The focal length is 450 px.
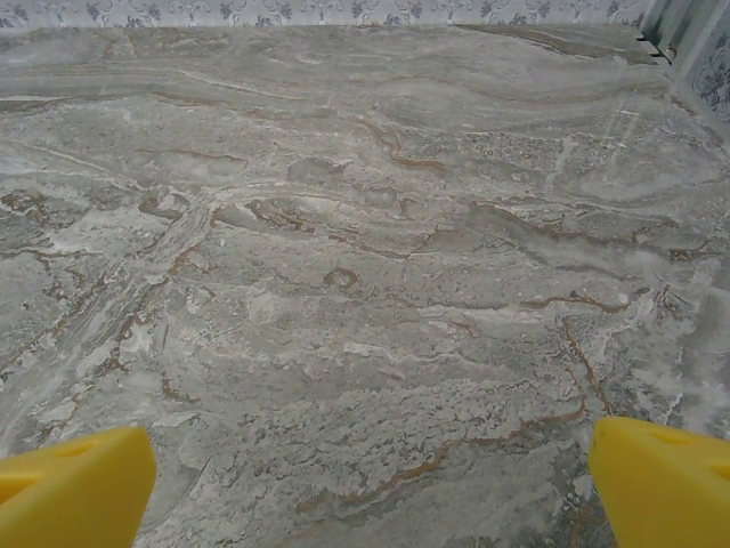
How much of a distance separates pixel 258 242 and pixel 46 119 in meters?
0.18

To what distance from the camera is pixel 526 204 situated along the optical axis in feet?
0.76

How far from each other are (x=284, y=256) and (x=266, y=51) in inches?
8.19

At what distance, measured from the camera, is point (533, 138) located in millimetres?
269

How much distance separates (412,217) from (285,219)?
0.06 metres

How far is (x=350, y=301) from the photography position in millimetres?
193

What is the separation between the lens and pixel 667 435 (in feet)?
0.26

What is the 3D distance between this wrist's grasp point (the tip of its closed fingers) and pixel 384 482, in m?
0.06

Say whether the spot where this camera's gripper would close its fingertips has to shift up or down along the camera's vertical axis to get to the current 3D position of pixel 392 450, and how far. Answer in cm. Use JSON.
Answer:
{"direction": "down", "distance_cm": 2.6}

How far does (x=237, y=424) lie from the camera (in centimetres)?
16.0

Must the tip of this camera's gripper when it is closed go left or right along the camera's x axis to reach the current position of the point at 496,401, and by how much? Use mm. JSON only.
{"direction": "right", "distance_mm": 47}

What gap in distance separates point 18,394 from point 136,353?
43mm

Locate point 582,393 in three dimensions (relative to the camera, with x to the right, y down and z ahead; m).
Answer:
(0.082, 0.045, 0.167)

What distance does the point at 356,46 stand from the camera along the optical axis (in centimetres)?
34.2

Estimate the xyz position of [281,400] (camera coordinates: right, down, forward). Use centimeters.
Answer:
(-3.2, 4.7, 16.5)

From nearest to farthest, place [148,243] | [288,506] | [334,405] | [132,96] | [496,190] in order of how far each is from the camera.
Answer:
[288,506] < [334,405] < [148,243] < [496,190] < [132,96]

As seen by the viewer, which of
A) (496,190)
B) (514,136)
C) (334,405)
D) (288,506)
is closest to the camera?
(288,506)

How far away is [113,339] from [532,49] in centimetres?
34.6

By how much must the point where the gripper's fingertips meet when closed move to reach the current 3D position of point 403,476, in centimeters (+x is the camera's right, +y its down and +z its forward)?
(1.1, 3.2, 5.6)

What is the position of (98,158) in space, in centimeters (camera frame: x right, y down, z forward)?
(-15.4, -6.7, 25.4)

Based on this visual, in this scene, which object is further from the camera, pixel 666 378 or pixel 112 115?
pixel 112 115

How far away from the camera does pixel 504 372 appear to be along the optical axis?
0.566ft

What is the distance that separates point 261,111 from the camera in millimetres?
285

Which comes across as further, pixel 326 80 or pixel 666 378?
pixel 326 80

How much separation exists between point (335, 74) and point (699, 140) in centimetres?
23.7

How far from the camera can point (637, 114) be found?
0.29 m
